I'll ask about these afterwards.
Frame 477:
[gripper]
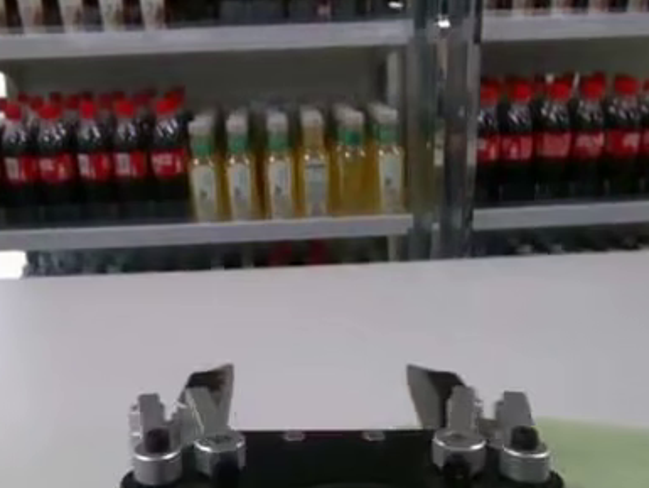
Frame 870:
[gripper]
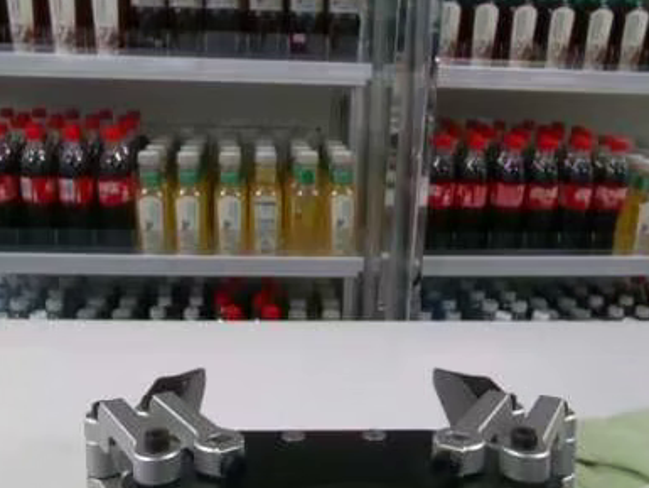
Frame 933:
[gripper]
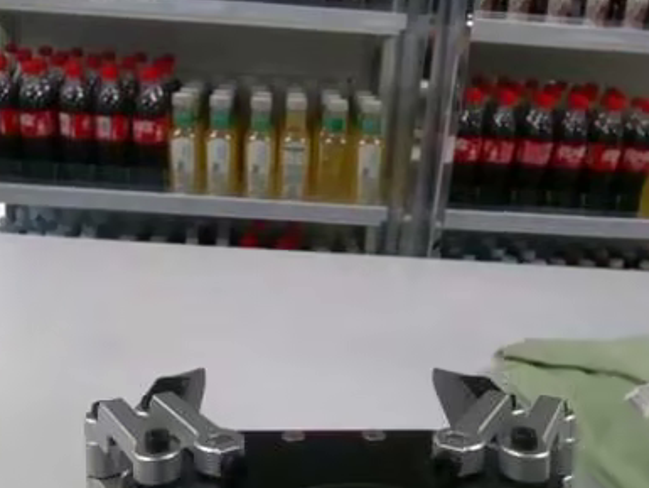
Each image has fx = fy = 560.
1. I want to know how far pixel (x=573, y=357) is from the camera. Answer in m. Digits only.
0.424
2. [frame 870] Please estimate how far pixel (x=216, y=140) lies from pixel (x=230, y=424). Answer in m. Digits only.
0.851
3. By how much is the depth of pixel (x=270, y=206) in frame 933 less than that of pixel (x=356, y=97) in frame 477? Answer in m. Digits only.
0.302
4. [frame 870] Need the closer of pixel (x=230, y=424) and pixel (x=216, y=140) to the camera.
pixel (x=230, y=424)
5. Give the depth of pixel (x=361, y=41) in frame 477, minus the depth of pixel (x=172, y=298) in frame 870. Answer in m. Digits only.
-0.197
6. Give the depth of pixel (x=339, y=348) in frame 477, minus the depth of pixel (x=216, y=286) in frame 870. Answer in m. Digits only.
-0.777
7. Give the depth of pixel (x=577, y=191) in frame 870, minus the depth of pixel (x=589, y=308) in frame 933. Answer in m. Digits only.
0.562
